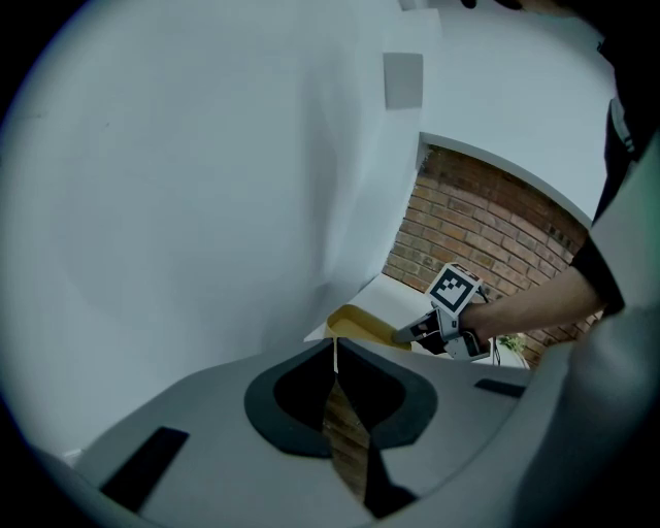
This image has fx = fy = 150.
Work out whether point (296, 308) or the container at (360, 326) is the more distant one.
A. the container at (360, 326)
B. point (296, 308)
B

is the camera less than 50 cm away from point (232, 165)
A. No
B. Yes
B

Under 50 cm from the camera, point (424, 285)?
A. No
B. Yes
A

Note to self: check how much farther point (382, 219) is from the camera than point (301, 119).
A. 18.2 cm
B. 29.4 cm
B

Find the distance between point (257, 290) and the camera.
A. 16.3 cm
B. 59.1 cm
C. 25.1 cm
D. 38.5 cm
D

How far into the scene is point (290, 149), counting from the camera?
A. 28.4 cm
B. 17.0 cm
A

